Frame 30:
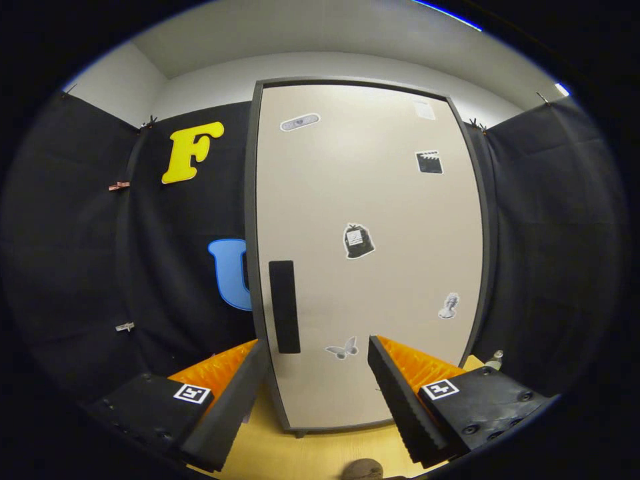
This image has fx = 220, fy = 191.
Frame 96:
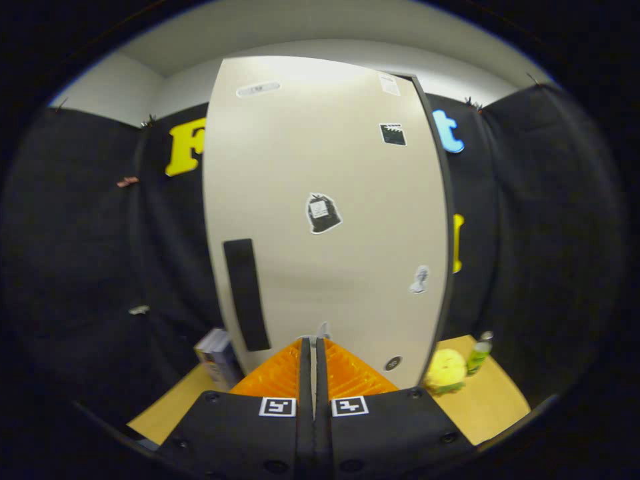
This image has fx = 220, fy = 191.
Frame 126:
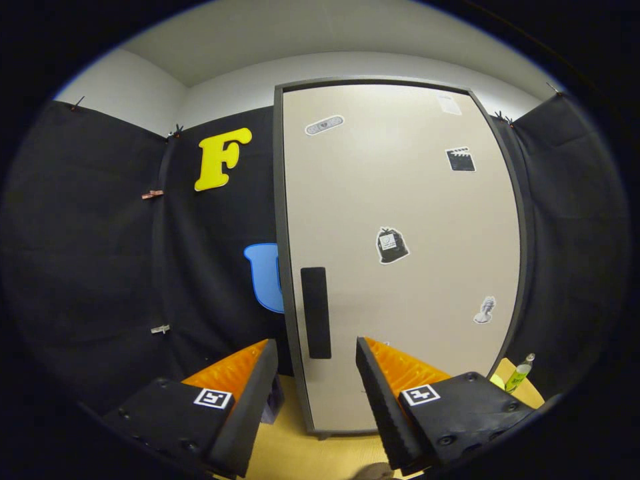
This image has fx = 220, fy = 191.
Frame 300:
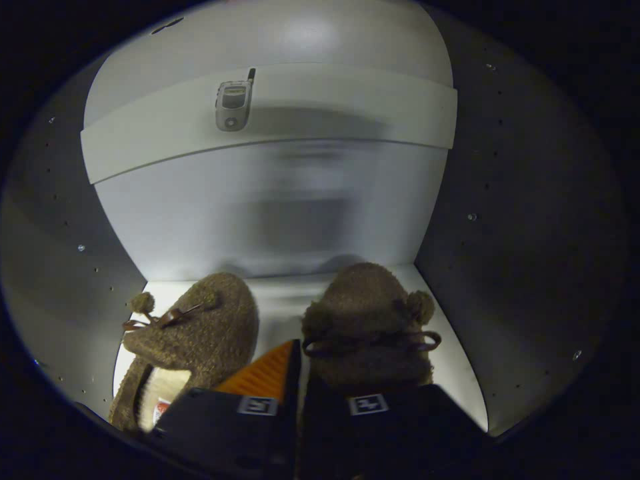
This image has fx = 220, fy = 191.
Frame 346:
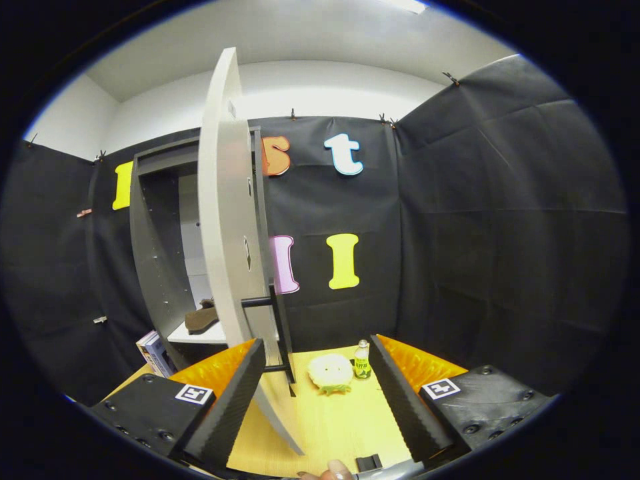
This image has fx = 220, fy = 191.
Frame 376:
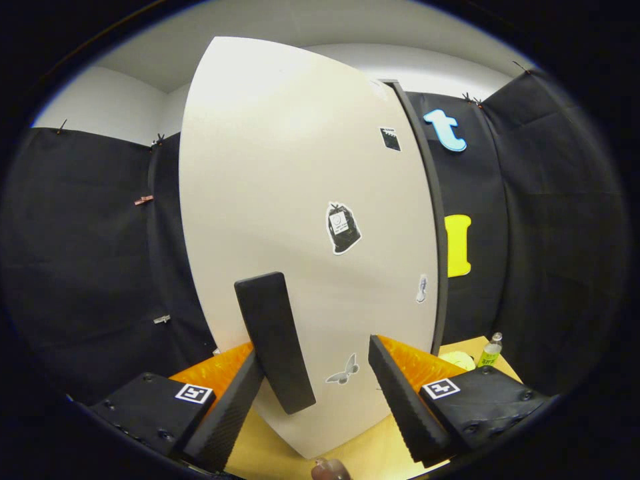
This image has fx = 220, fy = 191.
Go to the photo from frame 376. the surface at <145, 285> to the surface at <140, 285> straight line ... 2.9 centimetres
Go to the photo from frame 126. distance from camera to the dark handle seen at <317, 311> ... 28.1 centimetres
